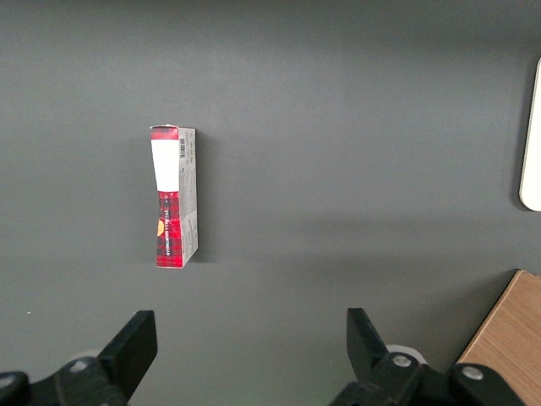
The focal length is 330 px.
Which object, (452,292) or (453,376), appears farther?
(452,292)

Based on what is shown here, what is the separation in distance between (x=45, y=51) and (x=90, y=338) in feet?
1.641

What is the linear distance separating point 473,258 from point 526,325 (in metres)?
0.127

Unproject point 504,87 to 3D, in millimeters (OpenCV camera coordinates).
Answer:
(370, -192, 521)

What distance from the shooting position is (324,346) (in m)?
0.613

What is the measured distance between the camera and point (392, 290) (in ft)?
1.935

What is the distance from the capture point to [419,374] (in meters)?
0.093

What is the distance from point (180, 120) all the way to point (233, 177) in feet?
0.408

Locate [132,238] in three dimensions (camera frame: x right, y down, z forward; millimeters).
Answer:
(-244, 53, 566)

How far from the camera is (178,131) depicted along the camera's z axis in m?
0.448

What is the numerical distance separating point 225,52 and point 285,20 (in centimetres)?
10.3

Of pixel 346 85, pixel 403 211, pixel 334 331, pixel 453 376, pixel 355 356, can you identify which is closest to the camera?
pixel 453 376

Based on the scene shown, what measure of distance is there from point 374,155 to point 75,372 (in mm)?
517

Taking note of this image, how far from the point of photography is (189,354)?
2.016 ft

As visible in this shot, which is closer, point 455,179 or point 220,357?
point 455,179

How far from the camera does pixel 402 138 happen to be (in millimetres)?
534

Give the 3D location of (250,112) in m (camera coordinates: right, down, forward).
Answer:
(-0.036, -0.151, 0.525)

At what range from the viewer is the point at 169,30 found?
50.0 cm

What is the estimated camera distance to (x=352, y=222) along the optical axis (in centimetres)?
56.3

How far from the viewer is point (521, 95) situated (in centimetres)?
52.3

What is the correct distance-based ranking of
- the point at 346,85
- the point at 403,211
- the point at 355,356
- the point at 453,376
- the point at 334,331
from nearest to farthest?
the point at 453,376
the point at 355,356
the point at 346,85
the point at 403,211
the point at 334,331

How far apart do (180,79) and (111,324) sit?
18.01 inches
